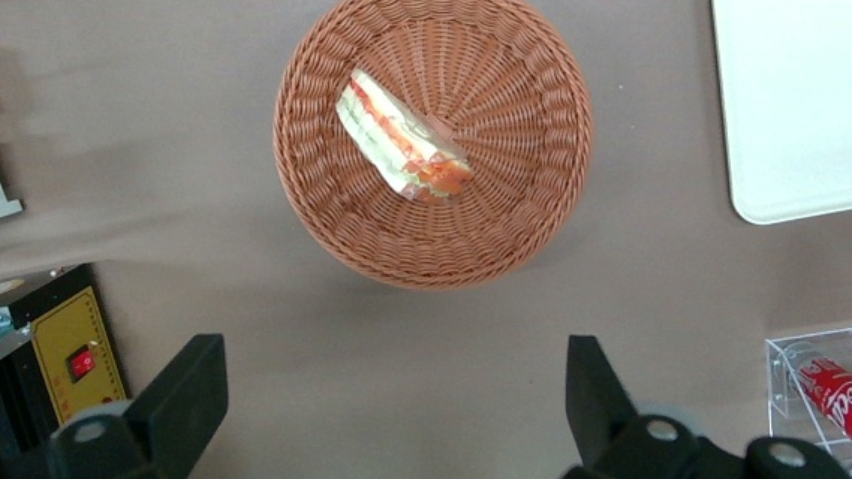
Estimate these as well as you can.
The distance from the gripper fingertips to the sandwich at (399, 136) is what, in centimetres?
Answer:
32.6 centimetres
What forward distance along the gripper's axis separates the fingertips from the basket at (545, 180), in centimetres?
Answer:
40.1 centimetres
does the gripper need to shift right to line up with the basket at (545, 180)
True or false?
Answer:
true
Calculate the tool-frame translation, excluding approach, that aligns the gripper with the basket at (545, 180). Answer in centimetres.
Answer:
right by 11.3 centimetres, down by 3.5 centimetres
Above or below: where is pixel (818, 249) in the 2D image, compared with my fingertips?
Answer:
above
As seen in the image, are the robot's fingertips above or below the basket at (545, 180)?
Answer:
below
